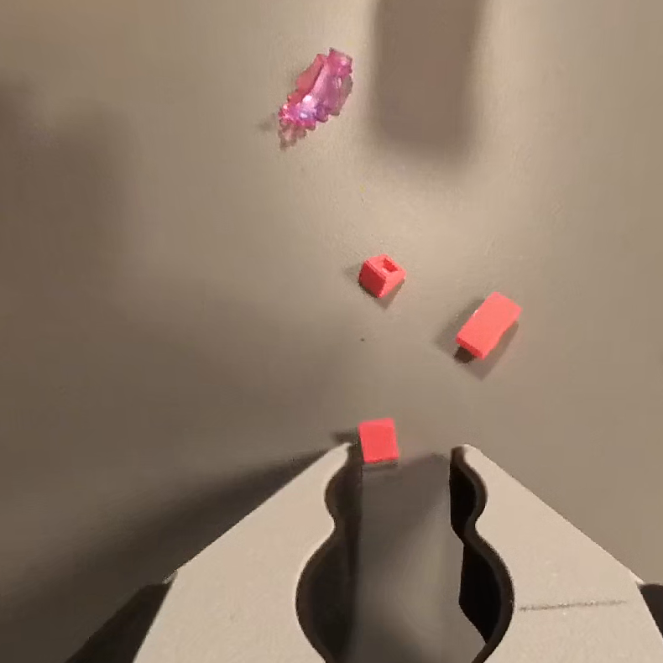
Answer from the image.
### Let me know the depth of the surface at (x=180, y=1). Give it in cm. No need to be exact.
around 23 cm

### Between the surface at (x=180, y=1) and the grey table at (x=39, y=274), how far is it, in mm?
around 93 mm

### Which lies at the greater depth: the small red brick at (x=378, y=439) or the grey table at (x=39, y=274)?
the grey table

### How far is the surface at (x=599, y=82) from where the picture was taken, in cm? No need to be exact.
around 21 cm

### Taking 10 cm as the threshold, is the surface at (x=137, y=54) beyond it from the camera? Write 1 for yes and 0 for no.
1

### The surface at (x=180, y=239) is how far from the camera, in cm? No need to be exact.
around 19 cm

